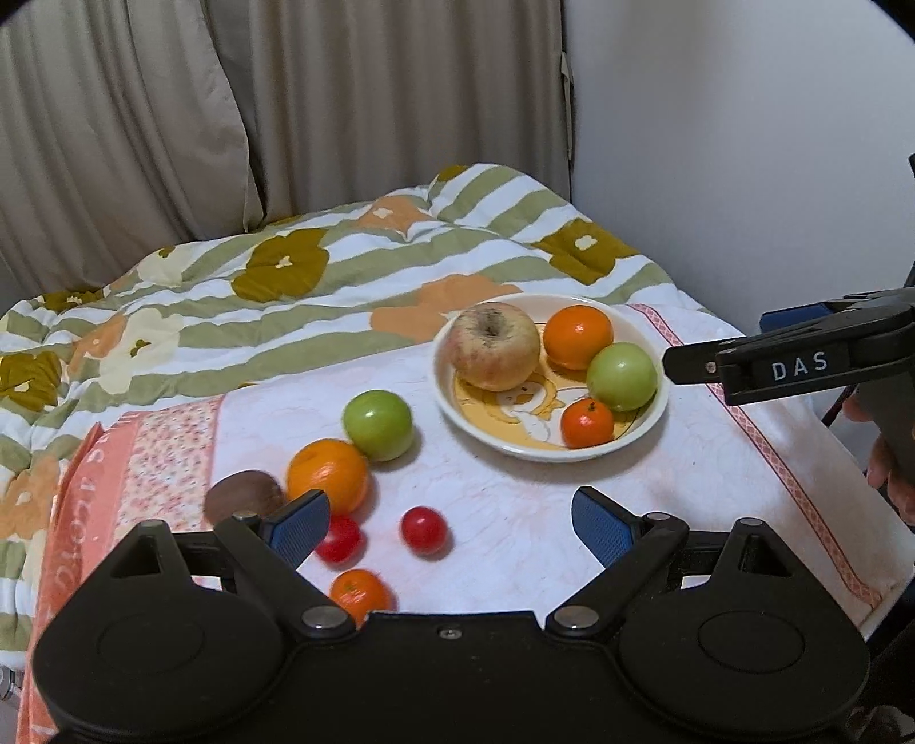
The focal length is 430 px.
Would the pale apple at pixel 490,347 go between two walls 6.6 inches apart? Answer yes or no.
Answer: yes
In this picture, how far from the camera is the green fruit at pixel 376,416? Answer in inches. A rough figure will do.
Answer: 12
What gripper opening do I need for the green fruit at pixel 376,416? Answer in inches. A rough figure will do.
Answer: 2
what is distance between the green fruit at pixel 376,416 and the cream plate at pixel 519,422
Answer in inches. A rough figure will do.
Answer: 4
